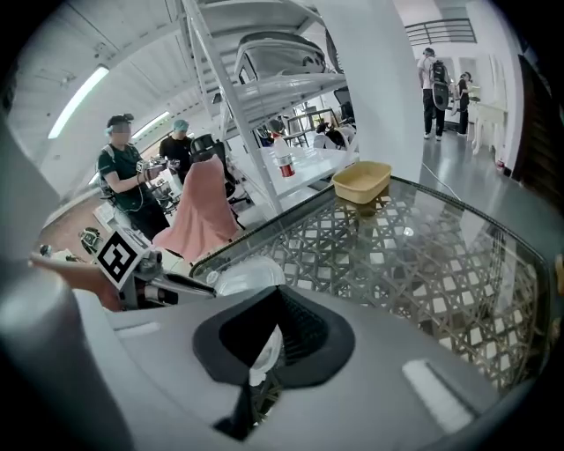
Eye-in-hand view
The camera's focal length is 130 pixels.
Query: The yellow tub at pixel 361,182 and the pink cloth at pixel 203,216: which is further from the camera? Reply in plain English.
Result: Probably the pink cloth.
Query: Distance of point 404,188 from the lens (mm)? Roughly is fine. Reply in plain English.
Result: It's roughly 276 millimetres from the lens.
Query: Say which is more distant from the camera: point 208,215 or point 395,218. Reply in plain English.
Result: Looks like point 208,215.
